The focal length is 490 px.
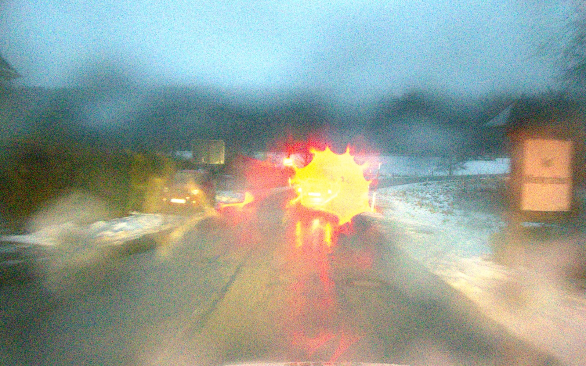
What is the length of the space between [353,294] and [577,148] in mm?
5118

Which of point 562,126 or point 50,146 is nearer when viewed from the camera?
point 562,126

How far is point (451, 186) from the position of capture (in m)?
40.7

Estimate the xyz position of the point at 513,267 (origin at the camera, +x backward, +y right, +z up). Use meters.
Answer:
(-8.30, 3.63, -1.40)

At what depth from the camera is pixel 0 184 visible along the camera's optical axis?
31.4ft

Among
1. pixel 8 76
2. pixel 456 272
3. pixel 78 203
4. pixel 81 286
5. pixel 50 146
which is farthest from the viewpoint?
pixel 8 76

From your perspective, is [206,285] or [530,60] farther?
[530,60]

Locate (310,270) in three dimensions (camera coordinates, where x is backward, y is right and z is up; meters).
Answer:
(-8.30, 0.21, -1.45)

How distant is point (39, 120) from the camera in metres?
12.4

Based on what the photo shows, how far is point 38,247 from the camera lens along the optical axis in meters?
9.25

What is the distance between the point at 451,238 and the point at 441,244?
202 centimetres

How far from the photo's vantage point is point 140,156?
56.8 ft

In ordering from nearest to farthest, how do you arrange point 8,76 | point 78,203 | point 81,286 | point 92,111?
1. point 81,286
2. point 78,203
3. point 8,76
4. point 92,111

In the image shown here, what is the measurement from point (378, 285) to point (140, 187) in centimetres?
1199

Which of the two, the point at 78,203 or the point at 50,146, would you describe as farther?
the point at 78,203

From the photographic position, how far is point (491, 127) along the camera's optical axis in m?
8.59

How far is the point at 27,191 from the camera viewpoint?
10.3m

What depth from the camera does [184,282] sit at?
696 centimetres

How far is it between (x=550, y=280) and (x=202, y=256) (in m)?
5.88

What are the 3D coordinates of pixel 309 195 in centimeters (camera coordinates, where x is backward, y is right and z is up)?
(-2061, 50, -60)

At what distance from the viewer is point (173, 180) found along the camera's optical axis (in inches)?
748

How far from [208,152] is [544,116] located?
21320mm

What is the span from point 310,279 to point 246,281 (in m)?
0.96
